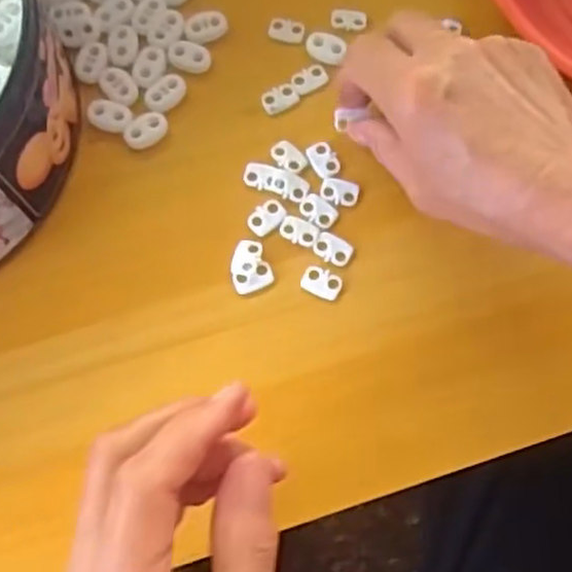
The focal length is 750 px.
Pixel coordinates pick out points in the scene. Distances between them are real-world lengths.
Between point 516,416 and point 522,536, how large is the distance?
0.101 metres

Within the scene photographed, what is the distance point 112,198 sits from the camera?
37.0cm

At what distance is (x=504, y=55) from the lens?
0.303 meters

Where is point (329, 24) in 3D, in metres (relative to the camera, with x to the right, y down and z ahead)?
(0.023, -0.138, 0.391)

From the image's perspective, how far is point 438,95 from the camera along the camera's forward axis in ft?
0.954

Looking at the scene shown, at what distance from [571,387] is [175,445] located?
181 millimetres

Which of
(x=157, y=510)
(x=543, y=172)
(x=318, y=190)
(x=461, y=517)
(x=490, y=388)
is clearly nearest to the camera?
(x=157, y=510)

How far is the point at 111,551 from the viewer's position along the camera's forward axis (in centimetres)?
23.8

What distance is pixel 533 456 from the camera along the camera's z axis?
1.263 feet

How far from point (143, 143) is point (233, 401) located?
0.545 feet

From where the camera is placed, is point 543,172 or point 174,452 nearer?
point 174,452

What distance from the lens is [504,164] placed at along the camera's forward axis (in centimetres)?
28.4

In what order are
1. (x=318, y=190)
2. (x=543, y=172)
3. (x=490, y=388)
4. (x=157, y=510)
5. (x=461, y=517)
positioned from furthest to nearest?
1. (x=461, y=517)
2. (x=318, y=190)
3. (x=490, y=388)
4. (x=543, y=172)
5. (x=157, y=510)

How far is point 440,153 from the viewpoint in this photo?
30.0 cm

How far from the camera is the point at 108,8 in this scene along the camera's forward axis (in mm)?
391

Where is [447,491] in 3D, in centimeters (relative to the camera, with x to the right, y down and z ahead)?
(9.1, 11.5, 41.6)

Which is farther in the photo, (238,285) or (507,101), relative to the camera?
(238,285)

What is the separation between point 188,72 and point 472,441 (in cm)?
22.8

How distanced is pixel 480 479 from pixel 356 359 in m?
0.119

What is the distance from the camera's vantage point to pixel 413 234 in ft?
1.168

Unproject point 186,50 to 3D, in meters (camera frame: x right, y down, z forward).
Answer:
(-0.050, -0.120, 0.383)

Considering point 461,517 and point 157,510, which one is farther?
point 461,517

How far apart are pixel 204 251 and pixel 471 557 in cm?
22.6
